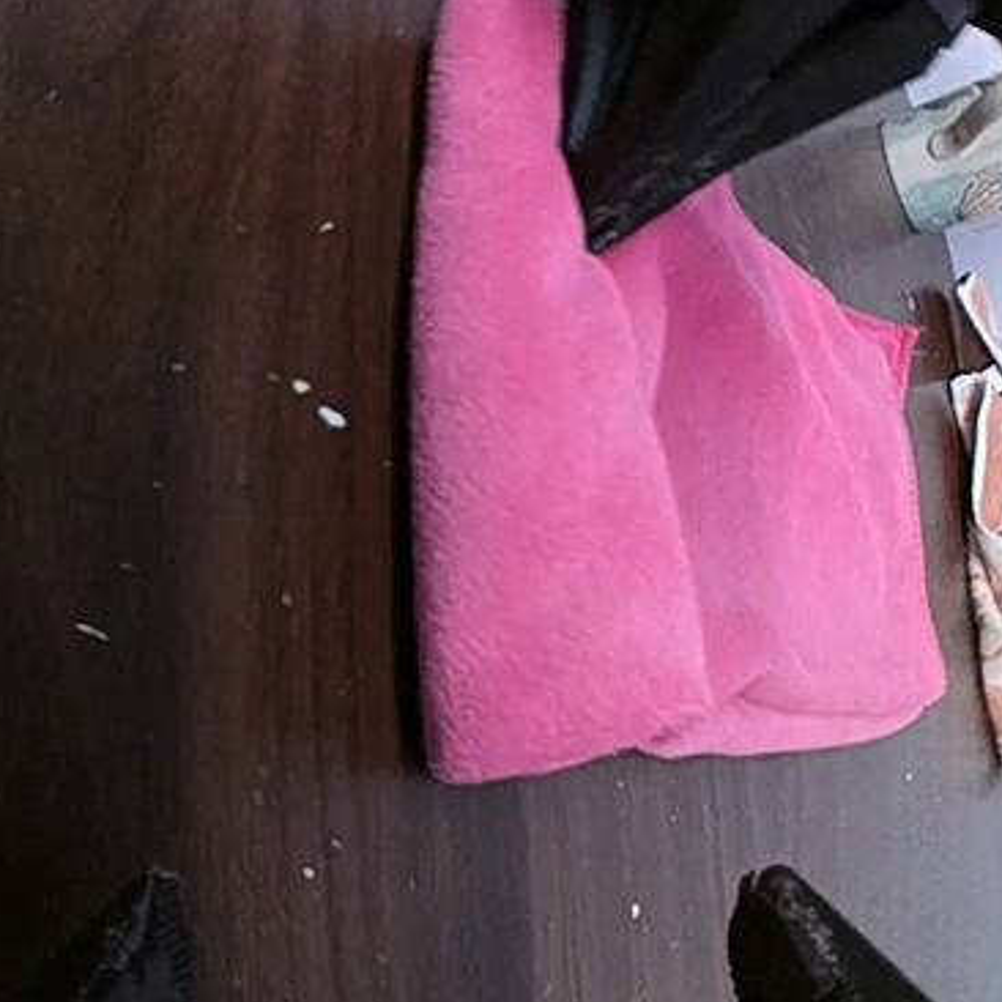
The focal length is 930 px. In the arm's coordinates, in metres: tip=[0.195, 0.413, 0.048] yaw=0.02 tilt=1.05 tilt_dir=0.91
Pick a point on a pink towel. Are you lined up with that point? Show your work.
Pink towel: at (666, 494)
Going straight down, the gripper lands at: (270, 884)
Error right in the image: about 0.045 m
Error up in the image: about 0.056 m
Image right, in the arm's axes = (cos(yaw), sin(yaw)) = (cos(0.02), sin(0.02)) = (1.000, 0.020)
Image up, in the arm's axes = (-sin(yaw), cos(yaw)) = (-0.020, 1.000)
Move = error right * image right + error up * image up = 0.045 * (1.000, 0.020) + 0.056 * (-0.020, 1.000) = (0.044, 0.057) m
Goal = tip + move = (0.195, 0.413) + (0.044, 0.057) = (0.239, 0.470) m
Length of the move = sqrt(0.044^2 + 0.057^2) = 0.072 m
Lined up (within 0.02 m)? 0.072 >= 0.02, so no
